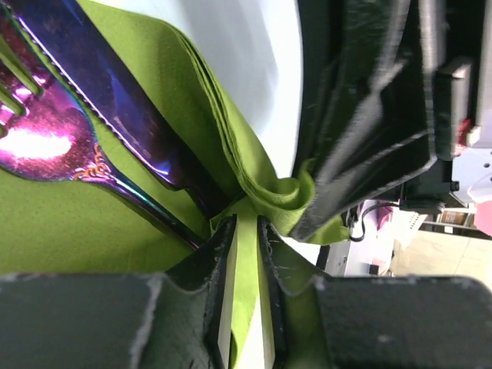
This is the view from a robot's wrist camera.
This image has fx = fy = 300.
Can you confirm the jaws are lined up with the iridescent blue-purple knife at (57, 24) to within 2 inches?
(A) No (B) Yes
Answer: (A)
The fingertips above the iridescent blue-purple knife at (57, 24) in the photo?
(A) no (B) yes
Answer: (A)
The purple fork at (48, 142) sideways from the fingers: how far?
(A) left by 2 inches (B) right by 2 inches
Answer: (A)
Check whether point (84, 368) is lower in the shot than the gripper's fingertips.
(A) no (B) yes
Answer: (B)
